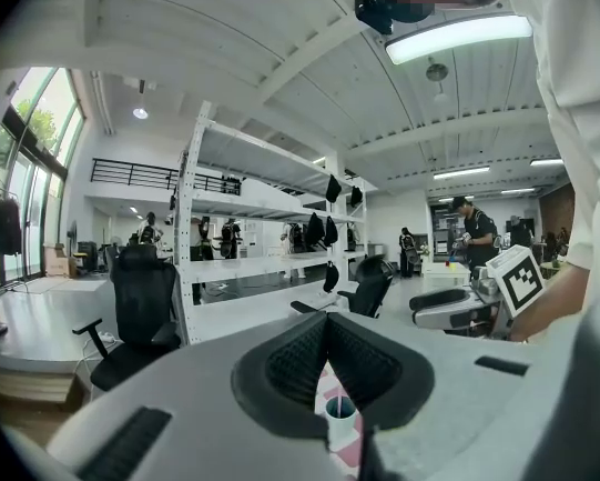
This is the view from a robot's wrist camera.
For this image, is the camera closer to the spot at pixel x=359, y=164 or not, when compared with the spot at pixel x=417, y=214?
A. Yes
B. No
A. Yes

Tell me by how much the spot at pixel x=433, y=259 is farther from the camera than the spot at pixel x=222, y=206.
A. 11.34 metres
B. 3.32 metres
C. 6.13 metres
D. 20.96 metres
B. 3.32 metres

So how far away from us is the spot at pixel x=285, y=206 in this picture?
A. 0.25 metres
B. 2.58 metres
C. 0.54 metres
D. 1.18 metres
D. 1.18 metres

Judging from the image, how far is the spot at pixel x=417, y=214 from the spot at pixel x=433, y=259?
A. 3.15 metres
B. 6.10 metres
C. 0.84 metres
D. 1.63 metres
D. 1.63 metres

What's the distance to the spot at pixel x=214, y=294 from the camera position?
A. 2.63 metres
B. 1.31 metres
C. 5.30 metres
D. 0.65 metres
A. 2.63 metres

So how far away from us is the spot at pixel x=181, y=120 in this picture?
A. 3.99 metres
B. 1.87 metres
A. 3.99 metres

